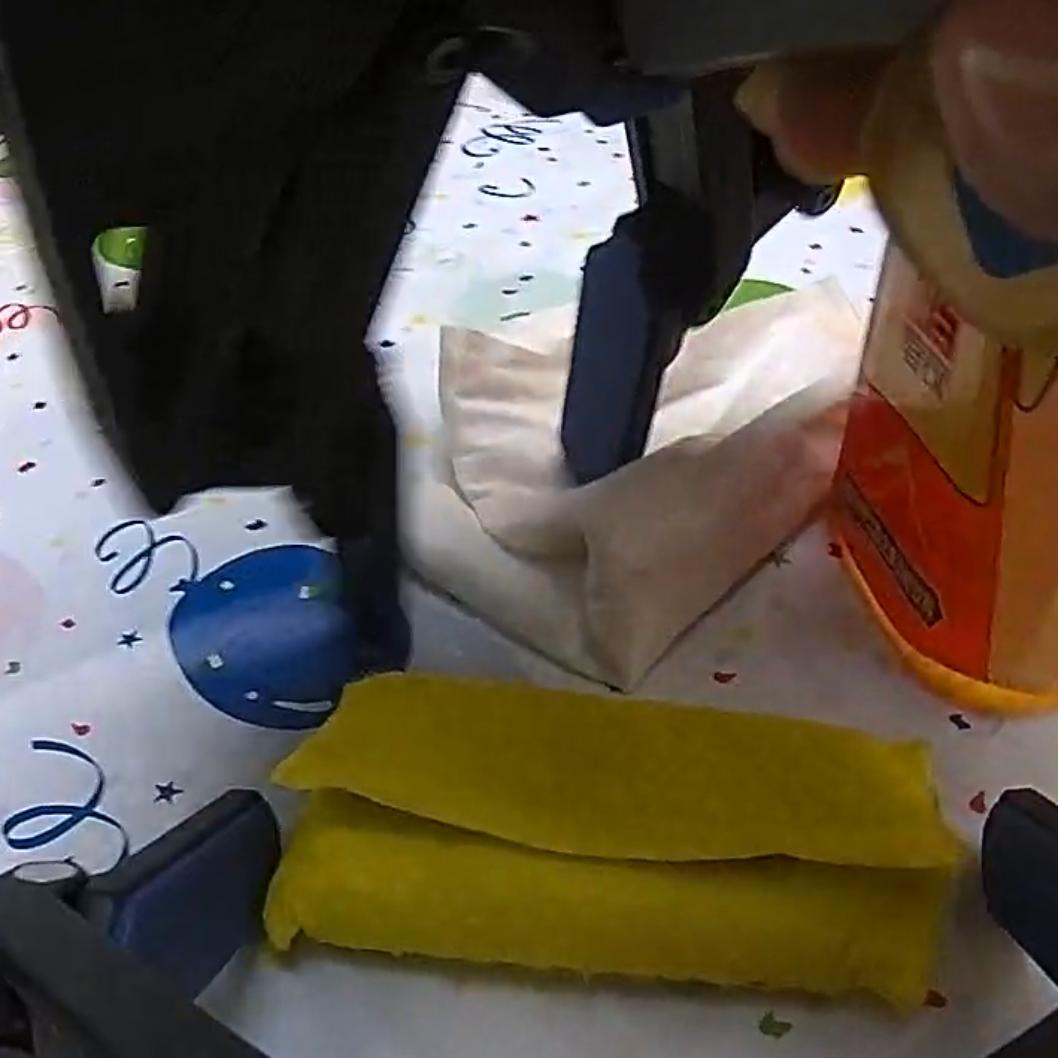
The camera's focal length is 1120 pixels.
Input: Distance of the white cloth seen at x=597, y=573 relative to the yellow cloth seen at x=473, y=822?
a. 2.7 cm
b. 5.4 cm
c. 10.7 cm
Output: b
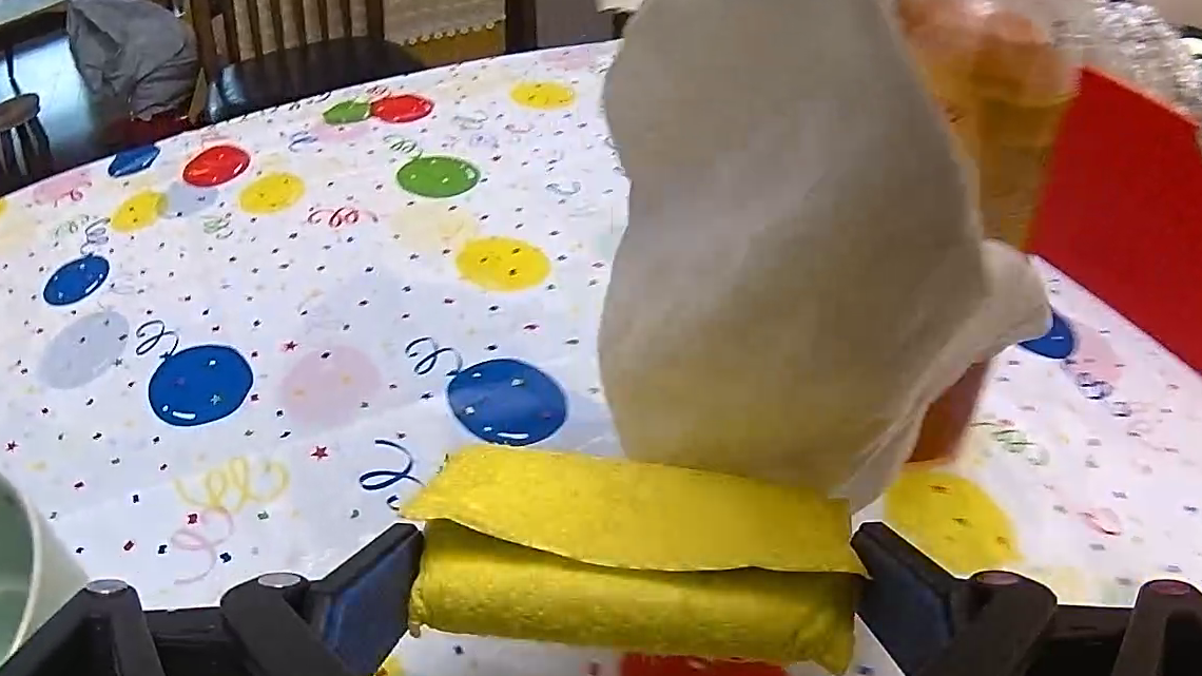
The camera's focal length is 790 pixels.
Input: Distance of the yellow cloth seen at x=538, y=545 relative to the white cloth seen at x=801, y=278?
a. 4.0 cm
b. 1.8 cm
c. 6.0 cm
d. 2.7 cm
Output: c
